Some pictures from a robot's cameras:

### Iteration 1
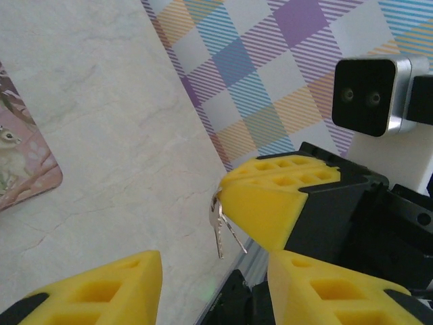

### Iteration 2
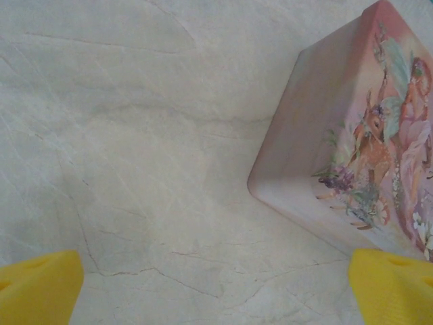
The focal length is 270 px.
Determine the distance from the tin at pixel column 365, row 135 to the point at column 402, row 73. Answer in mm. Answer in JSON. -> {"answer_mm": 79}
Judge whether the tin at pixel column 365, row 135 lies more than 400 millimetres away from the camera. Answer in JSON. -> {"answer": false}
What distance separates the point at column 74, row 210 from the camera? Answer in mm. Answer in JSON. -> {"answer_mm": 168}
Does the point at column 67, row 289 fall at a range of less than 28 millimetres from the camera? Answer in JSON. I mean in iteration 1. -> {"answer": false}
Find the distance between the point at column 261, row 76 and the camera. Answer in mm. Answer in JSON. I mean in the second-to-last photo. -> {"answer_mm": 641}
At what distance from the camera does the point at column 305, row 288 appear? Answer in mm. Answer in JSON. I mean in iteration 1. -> {"answer_mm": 64}
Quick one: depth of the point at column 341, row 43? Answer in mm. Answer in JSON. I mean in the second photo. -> {"answer_mm": 220}
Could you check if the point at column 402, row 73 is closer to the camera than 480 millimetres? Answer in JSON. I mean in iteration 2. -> {"answer": true}
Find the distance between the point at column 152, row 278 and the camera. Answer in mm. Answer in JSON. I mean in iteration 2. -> {"answer_mm": 187}
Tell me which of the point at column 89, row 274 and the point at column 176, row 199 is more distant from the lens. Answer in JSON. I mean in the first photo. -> {"answer": "point at column 176, row 199"}
